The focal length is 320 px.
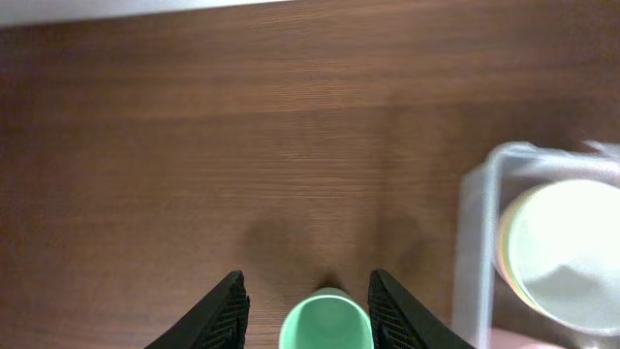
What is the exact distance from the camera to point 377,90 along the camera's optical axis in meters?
0.370

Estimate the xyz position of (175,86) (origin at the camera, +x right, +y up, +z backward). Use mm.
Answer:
(-173, 113, -399)

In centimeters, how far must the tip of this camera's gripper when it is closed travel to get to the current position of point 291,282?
26.5

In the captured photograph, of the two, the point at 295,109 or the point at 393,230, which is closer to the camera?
the point at 393,230

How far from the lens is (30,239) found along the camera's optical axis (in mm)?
387

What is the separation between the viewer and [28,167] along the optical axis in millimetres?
404

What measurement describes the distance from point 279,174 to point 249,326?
0.171 meters

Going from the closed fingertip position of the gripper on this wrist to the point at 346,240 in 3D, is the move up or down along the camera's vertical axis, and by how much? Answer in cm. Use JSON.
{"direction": "down", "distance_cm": 3.8}

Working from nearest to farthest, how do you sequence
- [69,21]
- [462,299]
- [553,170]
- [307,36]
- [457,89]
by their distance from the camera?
[553,170] < [462,299] < [457,89] < [307,36] < [69,21]

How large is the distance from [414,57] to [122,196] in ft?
1.280

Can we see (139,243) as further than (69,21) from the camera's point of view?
No

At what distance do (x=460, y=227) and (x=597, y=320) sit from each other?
0.126 m

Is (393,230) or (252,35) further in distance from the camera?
(252,35)

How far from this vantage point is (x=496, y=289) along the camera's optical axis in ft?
1.057

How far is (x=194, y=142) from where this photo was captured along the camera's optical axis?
38.4cm

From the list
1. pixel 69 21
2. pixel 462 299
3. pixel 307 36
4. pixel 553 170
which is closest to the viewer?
pixel 553 170

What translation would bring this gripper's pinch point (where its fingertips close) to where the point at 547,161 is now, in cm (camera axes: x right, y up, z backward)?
(19.6, 4.5, -16.1)

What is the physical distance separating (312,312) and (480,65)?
1.105 ft

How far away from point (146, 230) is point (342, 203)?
9.23 inches

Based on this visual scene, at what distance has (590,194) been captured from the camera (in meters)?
0.260

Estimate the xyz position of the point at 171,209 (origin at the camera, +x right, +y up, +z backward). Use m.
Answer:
(-0.166, -0.041, -0.374)

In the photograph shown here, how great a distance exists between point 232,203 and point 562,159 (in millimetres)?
319

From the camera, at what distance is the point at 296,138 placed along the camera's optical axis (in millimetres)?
371

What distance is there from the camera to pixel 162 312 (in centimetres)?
35.5

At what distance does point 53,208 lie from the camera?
1.282 feet

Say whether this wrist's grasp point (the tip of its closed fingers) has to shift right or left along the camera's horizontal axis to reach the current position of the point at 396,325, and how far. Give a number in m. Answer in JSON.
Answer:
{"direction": "right", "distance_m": 0.020}

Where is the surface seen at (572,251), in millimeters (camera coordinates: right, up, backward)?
(247, -72, -294)
